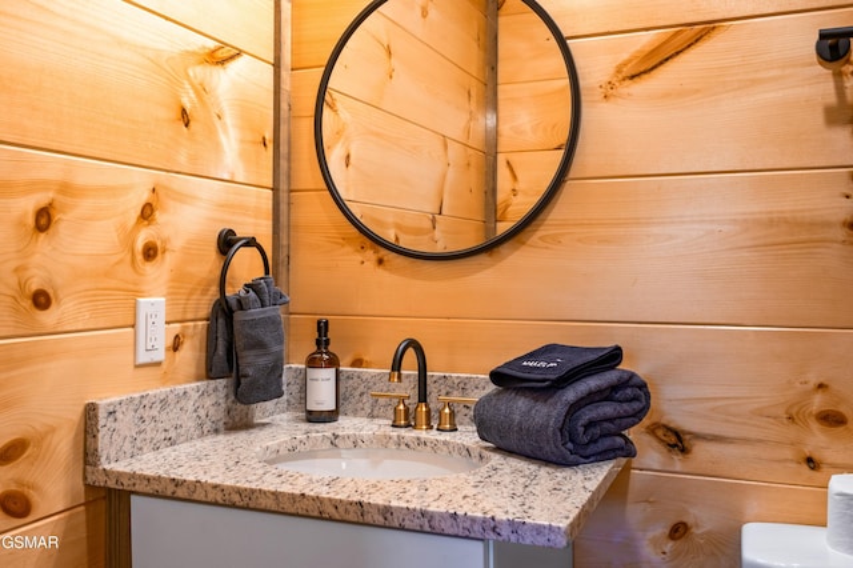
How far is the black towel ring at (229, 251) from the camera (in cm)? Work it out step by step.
Edges: (225, 228), (225, 307)
Physical size ≈ 16.0 cm
Apparent size = 307 - 228 = 79 px
Focal length ≈ 730 px
Depth = focal length · physical size / apparent size = 730 · 16.0 / 79 = 147.8 cm
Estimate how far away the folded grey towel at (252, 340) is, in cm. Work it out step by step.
Edges: (256, 278), (250, 404)
Physical size ≈ 24.8 cm
Apparent size = √((256 - 250)² + (404 - 278)²) = 126 px
Depth = focal length · physical size / apparent size = 730 · 24.8 / 126 = 143.7 cm
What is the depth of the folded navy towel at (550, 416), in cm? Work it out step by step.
Edges: (476, 432), (650, 406)
Physical size ≈ 29.0 cm
Apparent size = √((650 - 476)² + (432 - 406)²) = 176 px
Depth = focal length · physical size / apparent size = 730 · 29.0 / 176 = 120.3 cm
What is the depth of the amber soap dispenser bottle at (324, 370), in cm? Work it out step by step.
Edges: (322, 318), (322, 423)
Physical size ≈ 21.9 cm
Apparent size = 423 - 318 = 105 px
Depth = focal length · physical size / apparent size = 730 · 21.9 / 105 = 152.3 cm
